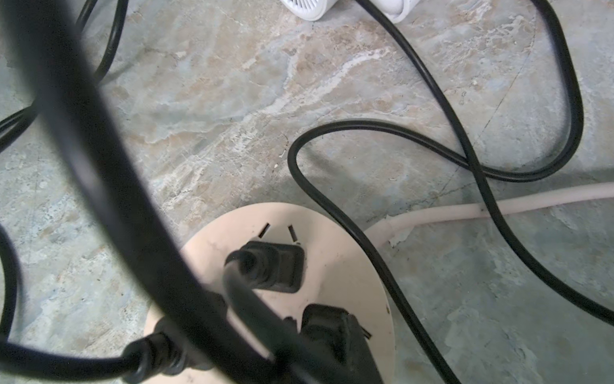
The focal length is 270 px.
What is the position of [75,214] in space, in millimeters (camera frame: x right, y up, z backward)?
(-140, -12, -168)

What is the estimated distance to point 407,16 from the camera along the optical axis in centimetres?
17.1

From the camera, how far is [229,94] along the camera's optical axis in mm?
176

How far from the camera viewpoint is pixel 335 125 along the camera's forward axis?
0.159 m

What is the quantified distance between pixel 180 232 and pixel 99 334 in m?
0.062

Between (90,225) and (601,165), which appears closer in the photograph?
(601,165)

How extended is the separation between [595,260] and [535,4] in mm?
149

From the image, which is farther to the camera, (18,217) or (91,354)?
(18,217)

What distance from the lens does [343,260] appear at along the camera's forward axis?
0.369ft

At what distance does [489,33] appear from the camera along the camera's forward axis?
0.162 m

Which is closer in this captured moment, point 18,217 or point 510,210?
point 510,210

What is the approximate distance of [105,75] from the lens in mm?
192

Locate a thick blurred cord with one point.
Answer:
(101, 175)

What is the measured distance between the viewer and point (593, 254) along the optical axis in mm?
128

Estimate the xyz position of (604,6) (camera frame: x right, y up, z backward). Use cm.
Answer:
(18.9, 11.0, -15.8)

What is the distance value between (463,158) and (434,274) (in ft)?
0.198

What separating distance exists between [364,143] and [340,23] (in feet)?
0.274

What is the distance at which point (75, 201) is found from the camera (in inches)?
6.72
